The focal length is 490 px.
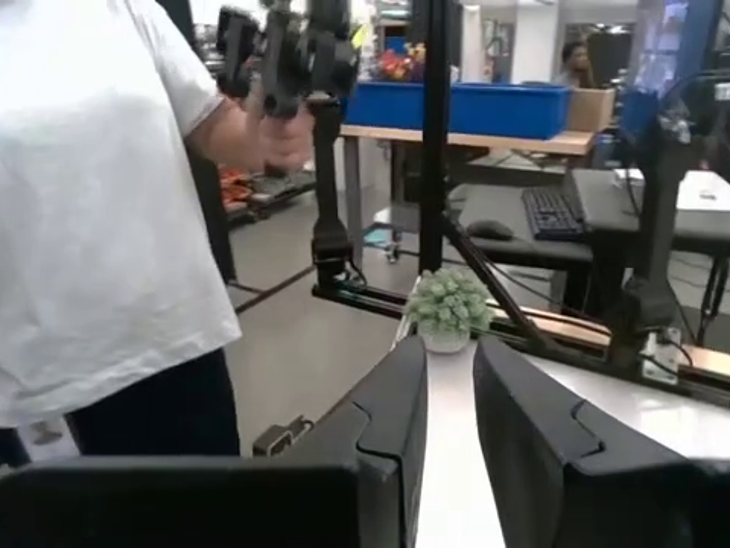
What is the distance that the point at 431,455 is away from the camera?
667mm

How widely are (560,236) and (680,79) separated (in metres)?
0.561

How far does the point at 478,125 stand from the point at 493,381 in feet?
6.794

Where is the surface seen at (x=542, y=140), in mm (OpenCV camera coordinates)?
(710, -532, 1914)

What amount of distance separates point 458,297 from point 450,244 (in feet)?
0.295

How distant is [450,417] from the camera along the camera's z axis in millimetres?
733

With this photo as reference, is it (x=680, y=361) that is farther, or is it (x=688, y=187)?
(x=688, y=187)

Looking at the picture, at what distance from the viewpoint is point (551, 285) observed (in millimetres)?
1157

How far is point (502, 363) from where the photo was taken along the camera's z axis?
0.287ft

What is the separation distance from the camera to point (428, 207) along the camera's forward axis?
777 mm

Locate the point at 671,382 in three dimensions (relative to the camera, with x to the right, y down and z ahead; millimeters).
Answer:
(504, 179, 767)

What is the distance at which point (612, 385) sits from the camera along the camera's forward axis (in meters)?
0.783

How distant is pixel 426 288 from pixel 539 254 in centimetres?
40.1

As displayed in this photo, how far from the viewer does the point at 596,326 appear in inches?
34.23

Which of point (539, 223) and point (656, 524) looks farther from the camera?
point (539, 223)

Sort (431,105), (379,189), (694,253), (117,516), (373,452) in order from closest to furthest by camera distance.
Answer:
(117,516) → (373,452) → (431,105) → (694,253) → (379,189)

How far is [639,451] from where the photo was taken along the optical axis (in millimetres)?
57

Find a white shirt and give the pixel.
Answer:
(64, 198)
